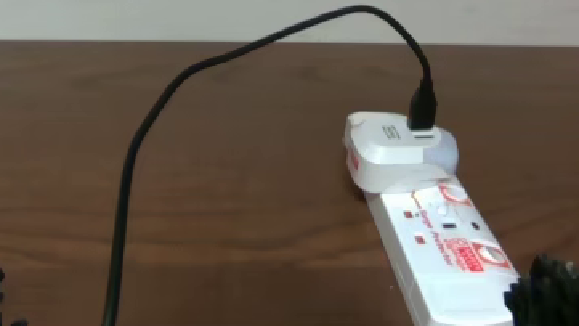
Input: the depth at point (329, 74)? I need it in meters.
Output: 0.552
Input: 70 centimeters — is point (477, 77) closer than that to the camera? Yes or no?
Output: yes
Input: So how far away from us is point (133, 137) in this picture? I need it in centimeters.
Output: 43.1
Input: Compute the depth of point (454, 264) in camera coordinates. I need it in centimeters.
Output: 30.9
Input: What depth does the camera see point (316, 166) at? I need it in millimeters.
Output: 417
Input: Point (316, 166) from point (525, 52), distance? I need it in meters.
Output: 0.368
